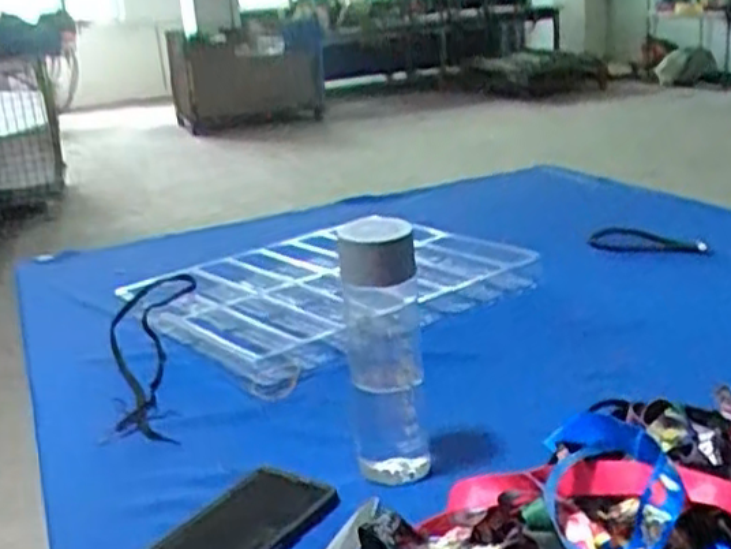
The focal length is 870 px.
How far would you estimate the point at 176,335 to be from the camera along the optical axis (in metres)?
1.018

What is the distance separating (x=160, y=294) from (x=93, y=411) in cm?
27.8

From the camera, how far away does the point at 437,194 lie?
1.592 metres

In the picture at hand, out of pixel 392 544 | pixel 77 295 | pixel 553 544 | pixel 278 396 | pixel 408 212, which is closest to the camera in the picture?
pixel 553 544

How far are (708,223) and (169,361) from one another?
760mm

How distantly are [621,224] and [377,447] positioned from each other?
716mm

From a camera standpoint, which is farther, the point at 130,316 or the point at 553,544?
the point at 130,316

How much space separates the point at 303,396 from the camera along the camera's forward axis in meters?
0.851

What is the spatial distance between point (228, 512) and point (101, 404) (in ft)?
0.900

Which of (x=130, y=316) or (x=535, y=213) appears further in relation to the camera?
(x=535, y=213)

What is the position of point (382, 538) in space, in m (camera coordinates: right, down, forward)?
(0.011, 0.169, 0.553)

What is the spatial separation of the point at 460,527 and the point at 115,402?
42.2 cm

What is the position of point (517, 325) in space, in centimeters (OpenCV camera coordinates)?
(17.6, 5.9, 100.6)

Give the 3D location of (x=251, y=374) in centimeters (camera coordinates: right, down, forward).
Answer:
(-11.8, 10.4, 89.6)

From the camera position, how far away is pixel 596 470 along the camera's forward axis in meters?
0.510

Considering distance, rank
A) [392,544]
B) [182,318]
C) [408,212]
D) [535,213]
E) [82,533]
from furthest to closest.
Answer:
1. [408,212]
2. [535,213]
3. [182,318]
4. [82,533]
5. [392,544]

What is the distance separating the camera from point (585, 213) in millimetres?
1319

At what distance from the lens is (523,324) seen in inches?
39.51

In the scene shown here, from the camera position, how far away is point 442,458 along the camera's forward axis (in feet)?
2.315

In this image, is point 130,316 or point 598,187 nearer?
point 130,316

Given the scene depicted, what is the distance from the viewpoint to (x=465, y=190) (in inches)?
62.86

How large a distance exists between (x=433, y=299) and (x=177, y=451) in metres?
0.354

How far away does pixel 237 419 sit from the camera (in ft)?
2.543
